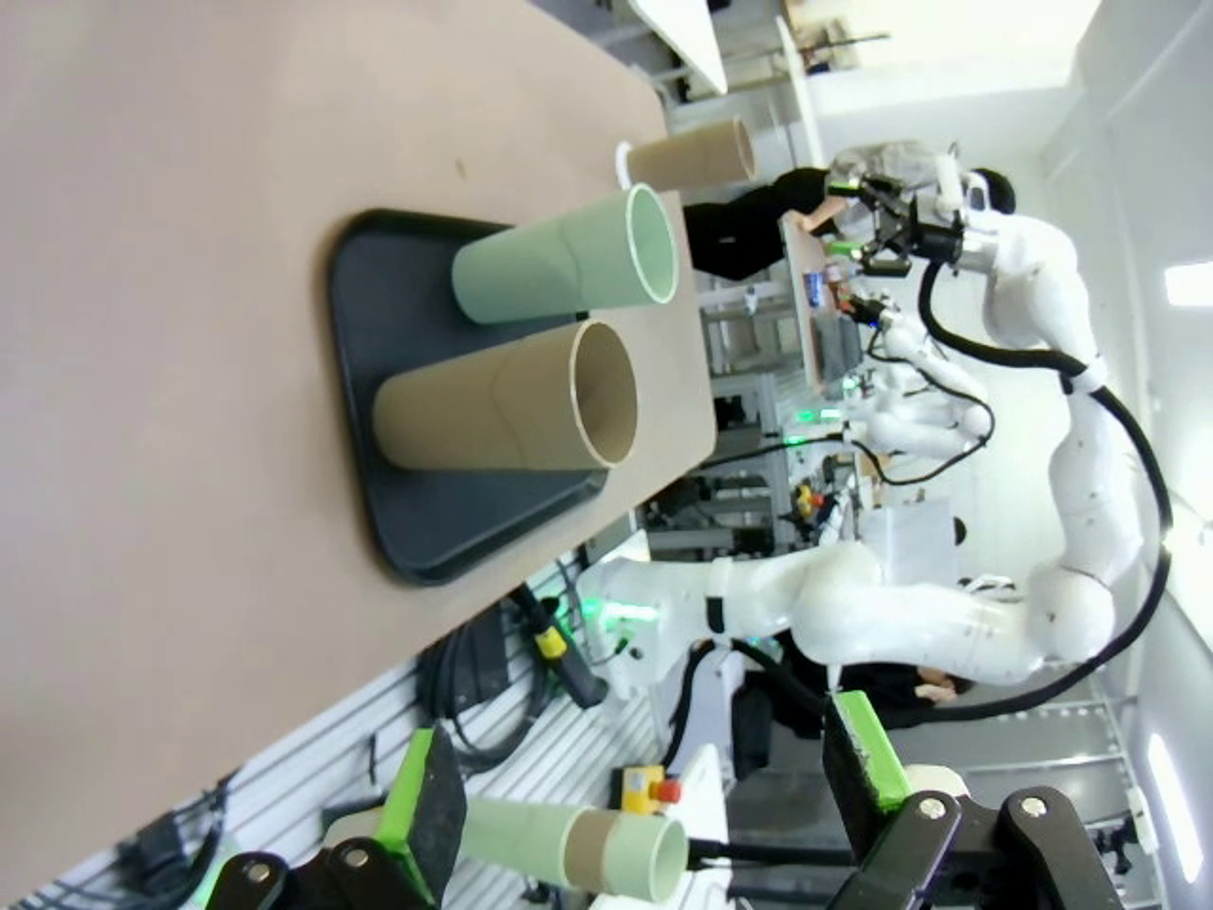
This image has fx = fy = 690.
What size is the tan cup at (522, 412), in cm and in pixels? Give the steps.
Actual size ~ 16.8 cm
Edges: (382, 448), (634, 385)
Apparent size = sqrt((634 - 382)**2 + (448 - 385)**2) = 260 px
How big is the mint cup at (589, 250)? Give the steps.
Actual size ~ 17.1 cm
Edges: (452, 267), (673, 241)
Apparent size = sqrt((673 - 452)**2 + (267 - 241)**2) = 223 px
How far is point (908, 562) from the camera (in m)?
2.28
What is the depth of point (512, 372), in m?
0.37
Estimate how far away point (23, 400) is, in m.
0.23
